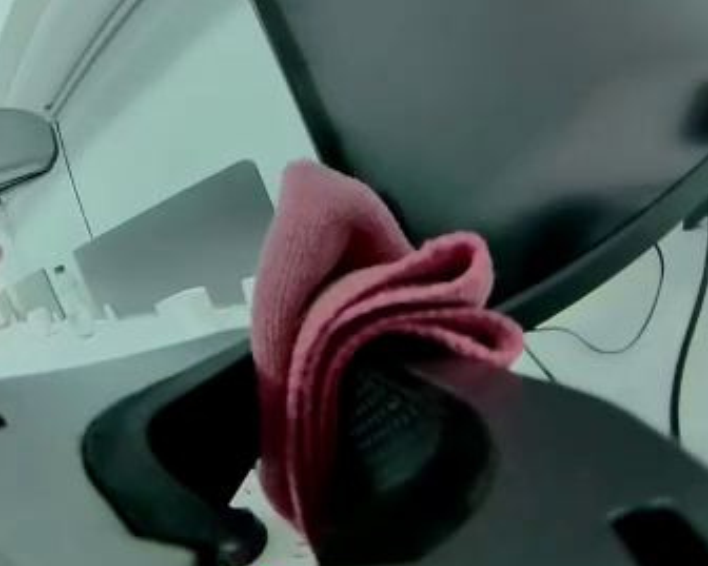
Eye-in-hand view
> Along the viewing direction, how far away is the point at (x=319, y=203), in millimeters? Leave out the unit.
92
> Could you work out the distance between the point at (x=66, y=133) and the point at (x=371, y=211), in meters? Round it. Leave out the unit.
1.74
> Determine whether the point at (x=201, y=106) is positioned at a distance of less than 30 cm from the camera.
no
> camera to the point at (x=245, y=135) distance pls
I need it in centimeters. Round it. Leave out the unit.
75
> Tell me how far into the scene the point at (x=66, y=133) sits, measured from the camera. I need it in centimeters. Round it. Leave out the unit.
101
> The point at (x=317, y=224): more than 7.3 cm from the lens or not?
yes
